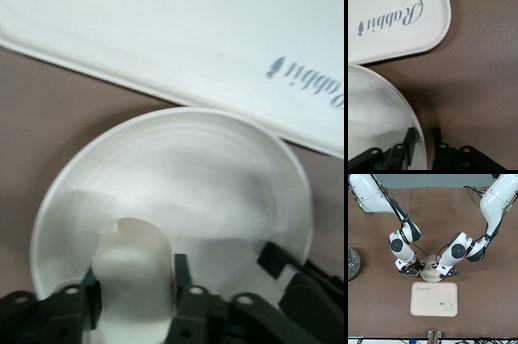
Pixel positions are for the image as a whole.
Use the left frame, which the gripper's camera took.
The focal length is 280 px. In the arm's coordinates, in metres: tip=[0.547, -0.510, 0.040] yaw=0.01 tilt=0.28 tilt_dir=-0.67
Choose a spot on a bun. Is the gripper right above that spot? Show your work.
Bun: pixel (133, 272)
Going straight down, the gripper lands at: (140, 280)
Gap right in the picture ≈ -0.008 m
Gap up in the picture ≈ 0.028 m
Picture right, in the arm's axes = (cos(yaw), sin(yaw)) = (cos(0.01), sin(0.01)) = (1.000, 0.010)
Picture up, in the arm's axes = (-sin(yaw), cos(yaw)) = (-0.010, 1.000)
Move = gap right × picture right + gap up × picture up = -0.008 × (1.000, 0.010) + 0.028 × (-0.010, 1.000) = (-0.008, 0.028) m
Target = tip + move = (0.547, -0.510) + (-0.008, 0.028) = (0.539, -0.482) m
Length of the move = √((-0.008)² + 0.028²) = 0.029 m
Lined up (within 0.02 m)? 0.029 ≥ 0.02, so no
